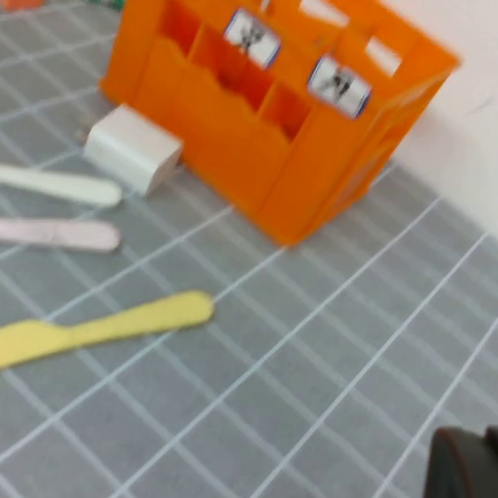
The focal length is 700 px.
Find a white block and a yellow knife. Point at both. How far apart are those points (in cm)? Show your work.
White block: pixel (128, 146), depth: about 47.0 cm
Yellow knife: pixel (23, 340), depth: about 37.2 cm
Difference across the image: about 13.2 cm
Depth difference = 47.0 - 37.2 = 9.8 cm
Straight-line distance = sqrt(difference across the image^2 + depth difference^2) = sqrt(13.2^2 + 9.8^2) = 16.4 cm
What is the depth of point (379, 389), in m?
0.446
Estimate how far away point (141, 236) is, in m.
0.459
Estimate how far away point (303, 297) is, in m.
0.477
